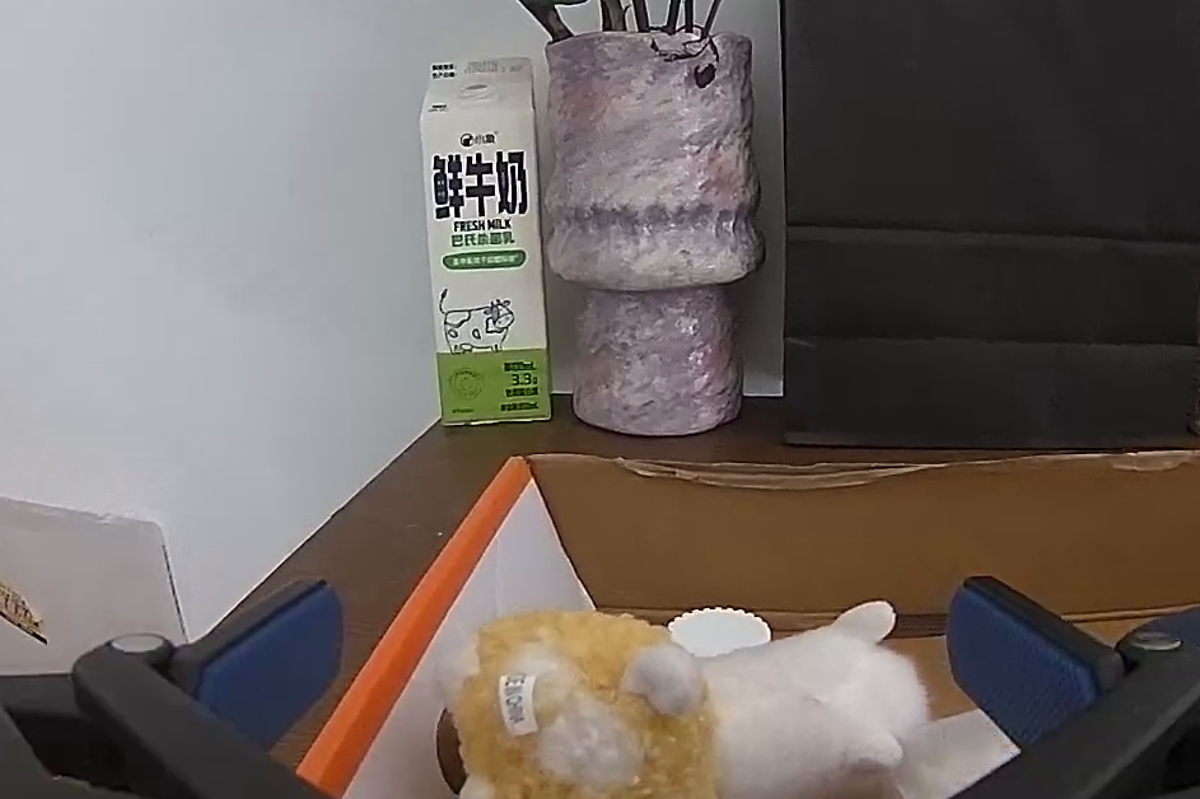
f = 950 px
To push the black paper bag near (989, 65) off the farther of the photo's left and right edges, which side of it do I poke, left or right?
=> right
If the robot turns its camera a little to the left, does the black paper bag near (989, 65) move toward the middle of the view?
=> no
